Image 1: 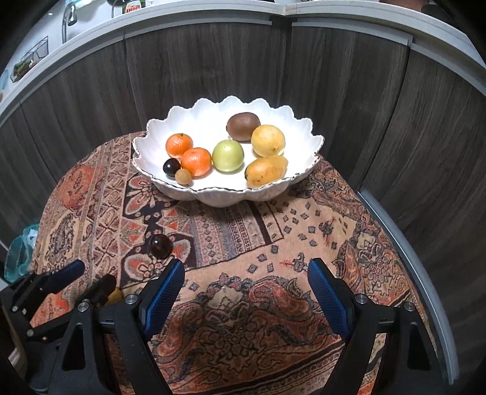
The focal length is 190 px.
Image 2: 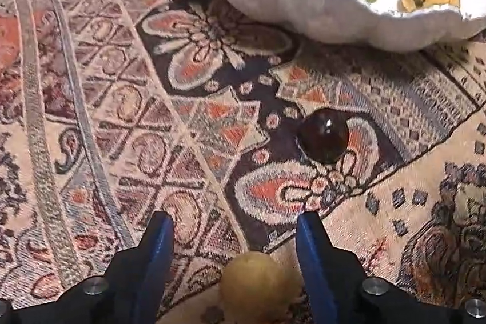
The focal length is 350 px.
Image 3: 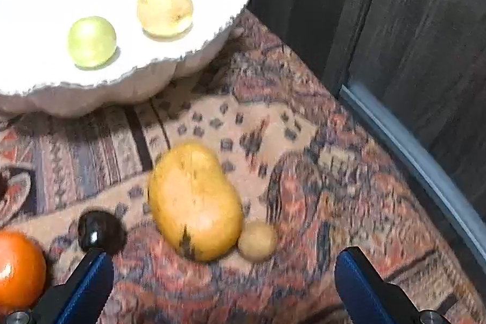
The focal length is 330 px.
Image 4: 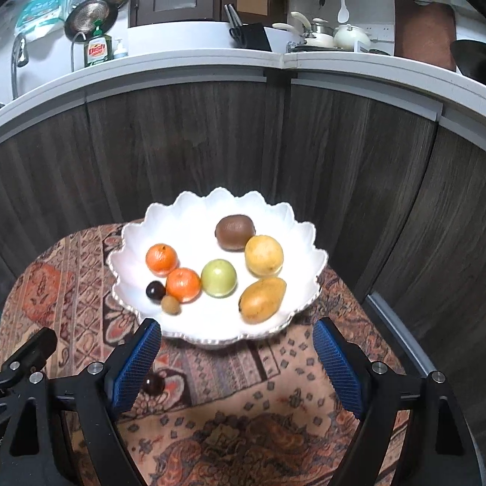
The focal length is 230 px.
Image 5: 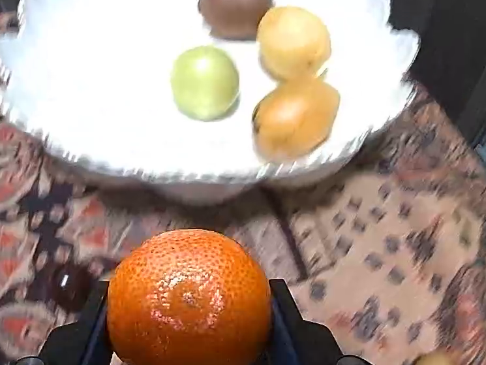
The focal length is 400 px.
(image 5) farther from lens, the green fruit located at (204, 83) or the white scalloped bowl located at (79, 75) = the white scalloped bowl
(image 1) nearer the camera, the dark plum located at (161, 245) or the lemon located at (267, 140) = the dark plum
